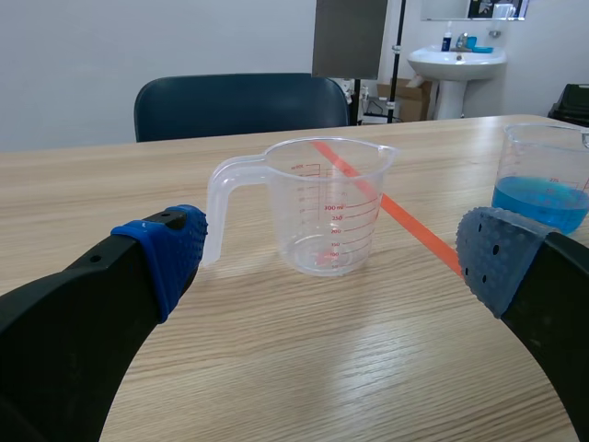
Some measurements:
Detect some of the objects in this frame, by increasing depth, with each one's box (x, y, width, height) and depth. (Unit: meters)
clear plastic measuring cup: [202, 138, 194, 137], 0.228 m
clear plastic measuring cup: [492, 124, 97, 110], 0.303 m
red tape strip: [313, 142, 149, 135], 0.307 m
dark blue chair: [134, 74, 215, 68], 0.690 m
white pedestal sink: [408, 45, 98, 75], 2.249 m
soap dispenser bottle: [442, 21, 10, 31], 2.368 m
silver faucet: [450, 32, 22, 20], 2.384 m
cardboard box: [377, 78, 55, 44], 2.542 m

